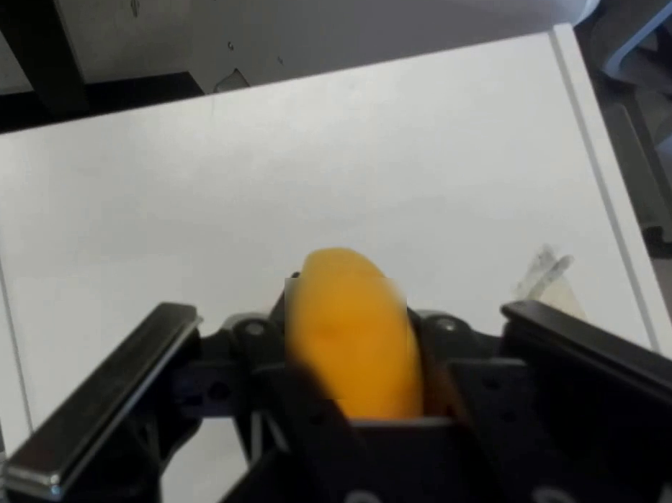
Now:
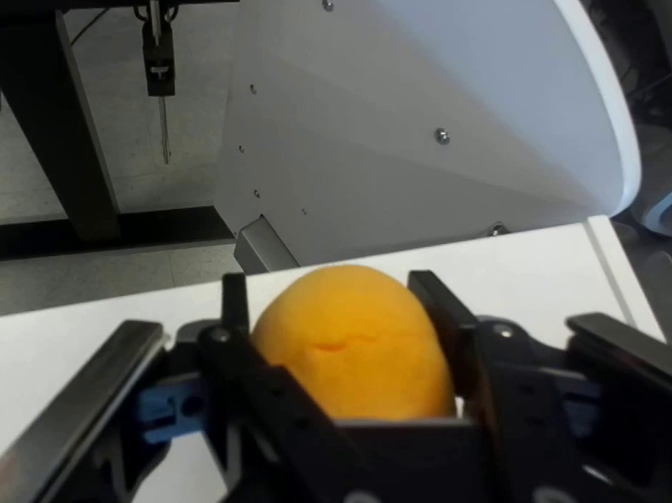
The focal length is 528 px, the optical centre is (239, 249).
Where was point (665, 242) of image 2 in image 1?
[622, 94]
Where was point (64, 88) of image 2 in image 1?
out of view
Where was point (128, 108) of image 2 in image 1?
out of view
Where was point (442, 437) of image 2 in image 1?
on the gripper
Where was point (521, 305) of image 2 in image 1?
[484, 110]
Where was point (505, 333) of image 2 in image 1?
on the gripper
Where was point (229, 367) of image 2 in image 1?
on the gripper
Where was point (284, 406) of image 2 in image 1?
on the gripper
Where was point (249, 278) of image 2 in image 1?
[238, 92]
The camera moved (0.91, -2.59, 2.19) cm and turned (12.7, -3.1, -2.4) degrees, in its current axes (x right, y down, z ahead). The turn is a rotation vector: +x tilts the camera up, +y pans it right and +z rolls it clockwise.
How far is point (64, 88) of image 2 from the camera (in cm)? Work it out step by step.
Same point in image 1: out of view, so can't triangulate
Estimated depth ~ 60.3 cm
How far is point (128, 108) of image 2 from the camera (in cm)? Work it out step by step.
Same point in image 1: out of view, so can't triangulate
Estimated depth ~ 124.4 cm
